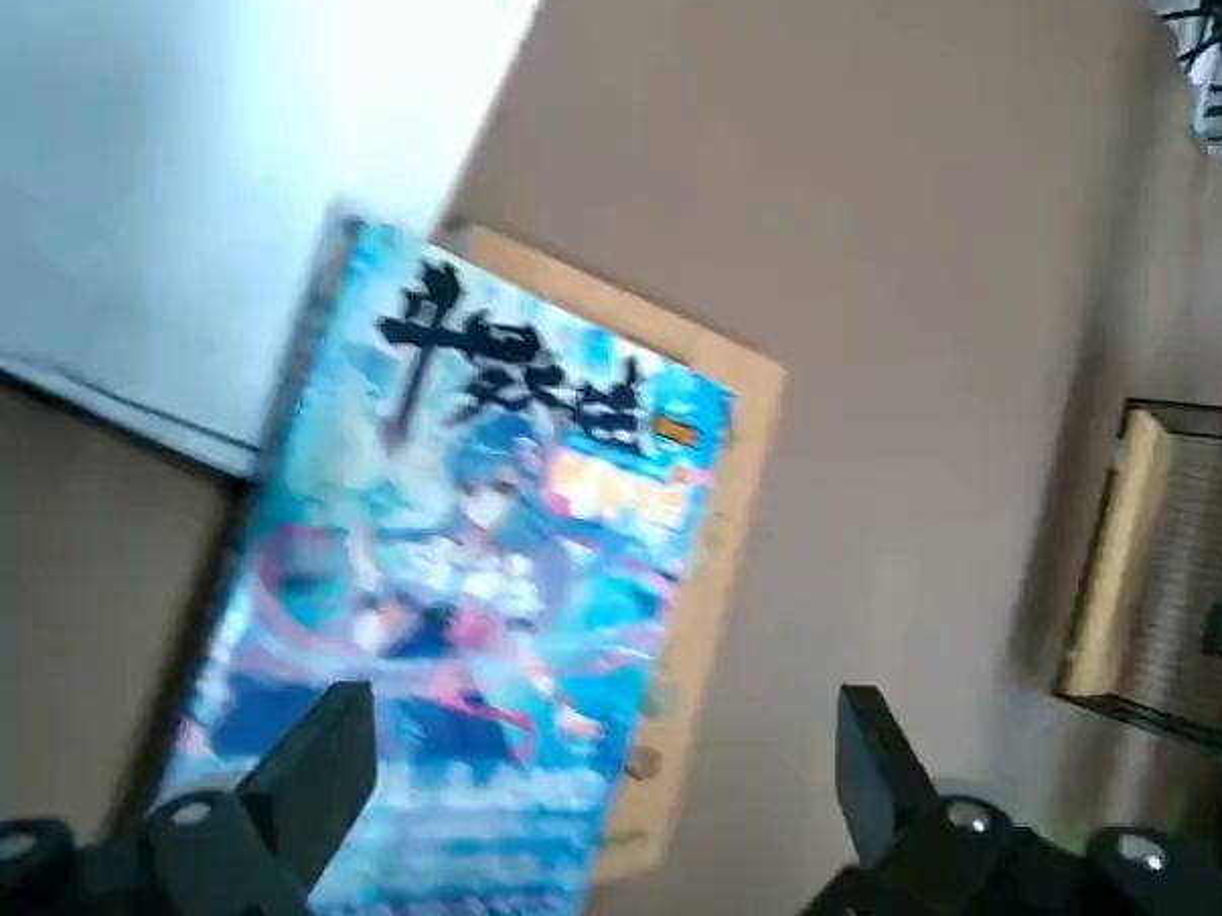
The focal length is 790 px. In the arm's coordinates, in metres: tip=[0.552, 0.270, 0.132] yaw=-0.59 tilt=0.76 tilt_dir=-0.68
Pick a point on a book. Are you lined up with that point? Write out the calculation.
Book: pixel (454, 602)
Where the gripper would land if lowered vertically: (404, 576)
Error right in the image ≈ 0.016 m
Error up in the image ≈ -0.012 m
Image right, in the arm's axes = (cos(yaw), sin(yaw)) = (cos(-0.59), sin(-0.59)) = (0.831, -0.556)
Image up, in the arm's axes = (-sin(yaw), cos(yaw)) = (0.556, 0.831)
Move = error right × image right + error up × image up = 0.016 × (0.831, -0.556) + (-0.012) × (0.556, 0.831) = (0.007, -0.019) m
New position = tip + move = (0.552, 0.270) + (0.007, -0.019) = (0.559, 0.251) m
Distance to move = √(0.007² + (-0.019)²) = 0.02025 m
Lined up (within 0.02 m)? 0.02025 ≥ 0.02, so no
